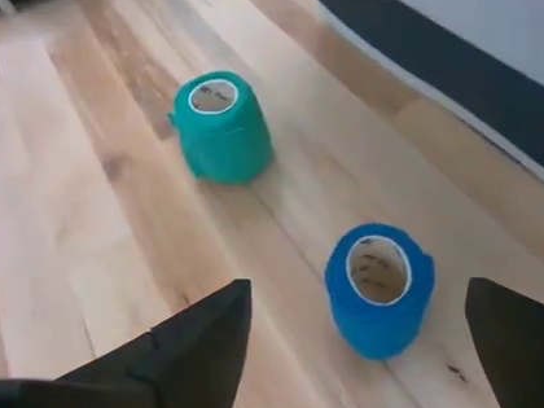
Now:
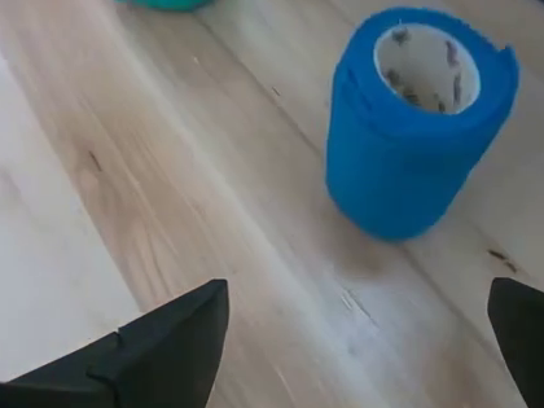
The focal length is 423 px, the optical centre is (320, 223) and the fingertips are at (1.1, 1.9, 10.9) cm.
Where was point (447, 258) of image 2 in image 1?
[417, 371]
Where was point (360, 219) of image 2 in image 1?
[355, 345]
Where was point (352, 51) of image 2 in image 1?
[334, 258]
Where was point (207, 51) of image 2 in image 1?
[259, 216]
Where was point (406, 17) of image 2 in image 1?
[369, 231]
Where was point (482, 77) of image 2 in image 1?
[413, 272]
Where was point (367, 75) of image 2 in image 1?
[341, 277]
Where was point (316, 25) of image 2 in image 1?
[336, 189]
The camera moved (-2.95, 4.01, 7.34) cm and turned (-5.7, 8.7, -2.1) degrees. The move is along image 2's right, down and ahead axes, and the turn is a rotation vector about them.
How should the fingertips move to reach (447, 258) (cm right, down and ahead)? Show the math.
Same point in image 1: (417, 371)
Lens distortion: small
With the camera's turn undone = (417, 371) rotated by (5.7, -8.7, 2.1) degrees = (345, 325)
Disparity in x = 345 − 447 = -102 px
Pixels from centre = 345 − 320 = 25 px
Depth = (focal length × move right − pixels from centre × move ahead) ÷ disparity = (423 × (-2.95) − 25 × 7.34) ÷ (-102) = (-1247.85 − 183.5) ÷ (-102) = -1431.35 ÷ (-102) = 14.0 cm
Right of the camera = (x − centre x) × depth ÷ focal length = (447 − 320) × 14.0 ÷ 423 = 4.2 cm
Down from the camera = (y − centre y) × depth ÷ focal length = (258 − 223) × 14.0 ÷ 423 = 1.2 cm
Offset = (right, down, depth) − fingertips = (4.2, 1.2, 14.0) − (1.1, 1.9, 10.9) = (3.1, -0.7, 3.1) cm
Between the fingers? no
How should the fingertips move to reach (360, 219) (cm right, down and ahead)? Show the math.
Same point in image 1: (355, 345)
Lens distortion: small
With the camera's turn undone = (355, 345) rotated by (5.7, -8.7, 2.1) degrees = (287, 300)
Disparity in y = 300 − 219 = 81 px
Pixels from centre = 300 − 223 = 77 px
Depth = (focal length × move down − pixels from centre × move ahead) ÷ disparity = (423 × 4.01 − 77 × 7.34) ÷ 81 = (1696.23 − 565.18) ÷ 81 = 1131.05 ÷ 81 = 14.0 cm
Right of the camera = (x − centre x) × depth ÷ focal length = (360 − 320) × 14.0 ÷ 423 = 1.3 cm
Down from the camera = (y − centre y) × depth ÷ focal length = (219 − 223) × 14.0 ÷ 423 = -0.1 cm
Offset = (right, down, depth) − fingertips = (1.3, -0.1, 14.0) − (1.1, 1.9, 10.9) = (0.2, -2.0, 3.1) cm
Between the fingers? no
